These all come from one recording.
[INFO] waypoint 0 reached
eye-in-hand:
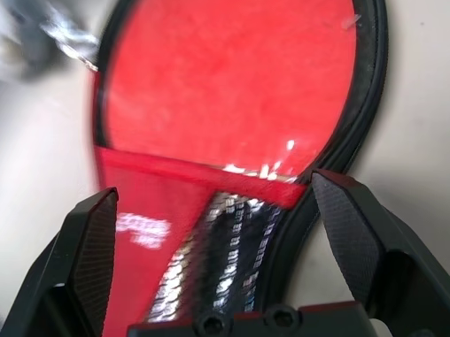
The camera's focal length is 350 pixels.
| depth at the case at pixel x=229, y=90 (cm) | 21 |
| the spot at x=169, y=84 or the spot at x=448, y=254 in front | spot at x=448, y=254 |
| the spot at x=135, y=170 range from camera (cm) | 23 |
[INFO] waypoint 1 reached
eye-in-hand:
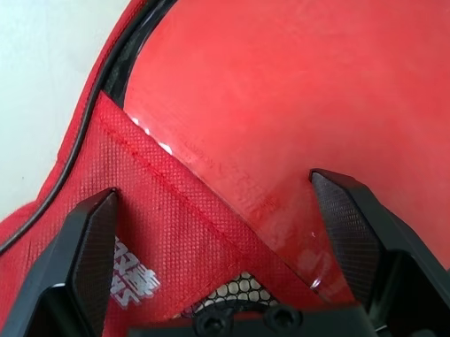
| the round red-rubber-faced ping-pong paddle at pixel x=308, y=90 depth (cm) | 14 |
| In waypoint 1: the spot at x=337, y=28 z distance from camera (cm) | 14 |
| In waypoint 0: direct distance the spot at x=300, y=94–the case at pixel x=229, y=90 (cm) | 4 |
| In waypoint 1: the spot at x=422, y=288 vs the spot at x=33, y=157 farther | spot at x=33, y=157 |
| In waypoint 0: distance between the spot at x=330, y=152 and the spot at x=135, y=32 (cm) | 16 |
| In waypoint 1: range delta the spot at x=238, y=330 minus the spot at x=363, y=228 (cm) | -3 |
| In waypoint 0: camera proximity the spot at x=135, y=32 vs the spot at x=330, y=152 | spot at x=330, y=152 |
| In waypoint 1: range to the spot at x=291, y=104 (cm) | 14 |
